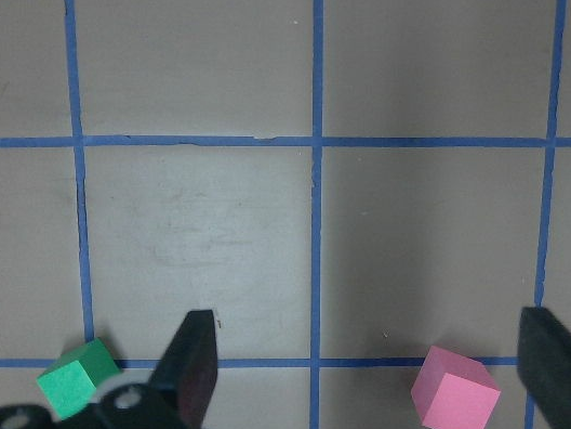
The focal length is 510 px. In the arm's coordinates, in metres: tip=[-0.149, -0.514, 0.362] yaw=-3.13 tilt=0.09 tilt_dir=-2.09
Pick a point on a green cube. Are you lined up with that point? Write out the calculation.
Green cube: at (78, 377)
Spot straight below the gripper: (332, 190)
Gap right in the picture ≈ -0.250 m
Gap up in the picture ≈ -0.172 m
Picture right, in the arm's axes = (cos(yaw), sin(yaw)) = (cos(-3.13), sin(-3.13)) = (-1.000, -0.012)
Picture up, in the arm's axes = (-sin(yaw), cos(yaw)) = (0.012, -1.000)
Move = gap right × picture right + gap up × picture up = -0.250 × (-1.000, -0.012) + (-0.172) × (0.012, -1.000) = (0.248, 0.175) m
Goal = tip + move = (-0.149, -0.514) + (0.248, 0.175) = (0.099, -0.339) m
Length of the move = √(0.248² + 0.175²) = 0.304 m
Lined up (within 0.02 m)? 0.304 ≥ 0.02, so no
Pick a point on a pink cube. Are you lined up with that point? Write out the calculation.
Pink cube: at (455, 392)
Spot straight below the gripper: (332, 190)
Gap right in the picture ≈ 0.114 m
Gap up in the picture ≈ -0.191 m
Picture right, in the arm's axes = (cos(yaw), sin(yaw)) = (cos(-3.13), sin(-3.13)) = (-1.000, -0.012)
Picture up, in the arm's axes = (-sin(yaw), cos(yaw)) = (0.012, -1.000)
Move = gap right × picture right + gap up × picture up = 0.114 × (-1.000, -0.012) + (-0.191) × (0.012, -1.000) = (-0.116, 0.190) m
Goal = tip + move = (-0.149, -0.514) + (-0.116, 0.190) = (-0.265, -0.324) m
Length of the move = √((-0.116)² + 0.190²) = 0.223 m
Lined up (within 0.02 m)? 0.223 ≥ 0.02, so no
